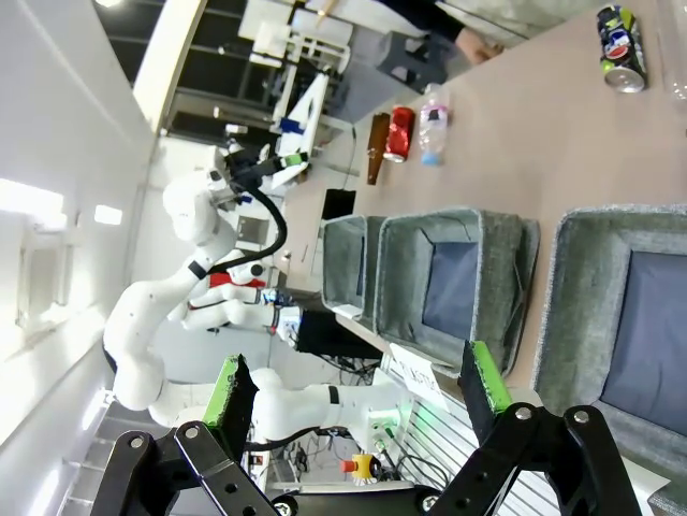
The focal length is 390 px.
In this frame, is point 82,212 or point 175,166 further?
point 175,166

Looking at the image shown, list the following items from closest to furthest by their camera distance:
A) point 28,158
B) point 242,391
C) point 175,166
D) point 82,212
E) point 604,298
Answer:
point 242,391 → point 604,298 → point 28,158 → point 82,212 → point 175,166

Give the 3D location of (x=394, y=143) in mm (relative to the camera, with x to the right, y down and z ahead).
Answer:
(126, -275, 819)

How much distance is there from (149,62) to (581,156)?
208.74 inches

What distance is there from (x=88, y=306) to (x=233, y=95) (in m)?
3.194

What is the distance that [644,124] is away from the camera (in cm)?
27.4

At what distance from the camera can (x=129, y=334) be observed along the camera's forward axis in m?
0.741

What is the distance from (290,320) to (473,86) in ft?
4.887

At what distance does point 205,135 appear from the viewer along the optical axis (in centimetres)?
475.0

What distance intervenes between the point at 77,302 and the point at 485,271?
3.748m

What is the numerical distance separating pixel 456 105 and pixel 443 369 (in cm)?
45.7

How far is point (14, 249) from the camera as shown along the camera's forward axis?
1.944m

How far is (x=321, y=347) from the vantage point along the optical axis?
174.9cm

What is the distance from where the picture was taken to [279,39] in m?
3.890

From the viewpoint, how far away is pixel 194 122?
468.6 centimetres

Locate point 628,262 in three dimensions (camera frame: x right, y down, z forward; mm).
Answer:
(269, -6, 290)

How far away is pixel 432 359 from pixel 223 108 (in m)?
5.039

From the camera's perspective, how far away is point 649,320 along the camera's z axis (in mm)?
267

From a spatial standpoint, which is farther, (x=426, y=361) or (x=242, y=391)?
(x=426, y=361)

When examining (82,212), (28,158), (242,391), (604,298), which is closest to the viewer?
(242,391)

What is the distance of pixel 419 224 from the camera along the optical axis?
0.608 meters

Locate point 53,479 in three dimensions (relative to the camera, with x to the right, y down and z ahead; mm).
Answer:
(-2548, 1886, 2463)

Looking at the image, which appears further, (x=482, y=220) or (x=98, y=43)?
(x=98, y=43)
